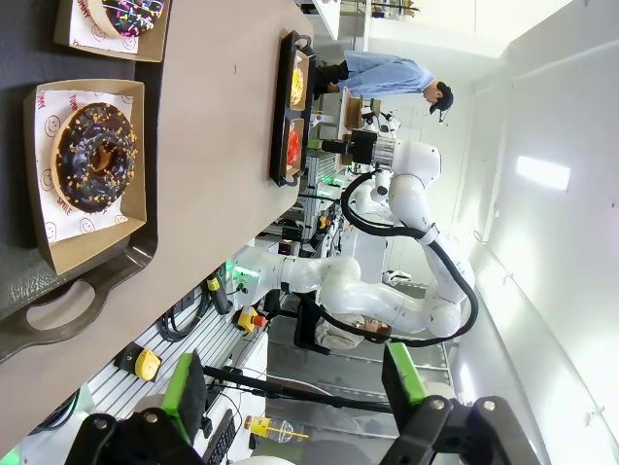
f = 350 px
From the lens, the chocolate donut at (x=92, y=158) is about 0.8 ft away.
The spot at pixel (x=498, y=22) and the chocolate donut at (x=92, y=158) are 15.8 ft apart.
The spot at pixel (x=215, y=304) sits 3.1 ft from the camera.
Of the spot at pixel (x=237, y=80) and the spot at pixel (x=498, y=22), the one with the larger depth is the spot at pixel (x=498, y=22).
From the look of it, the spot at pixel (x=565, y=158) is 7.5 ft from the camera.
Seen from the camera, the spot at pixel (x=207, y=291) lies at a depth of 3.0 ft.
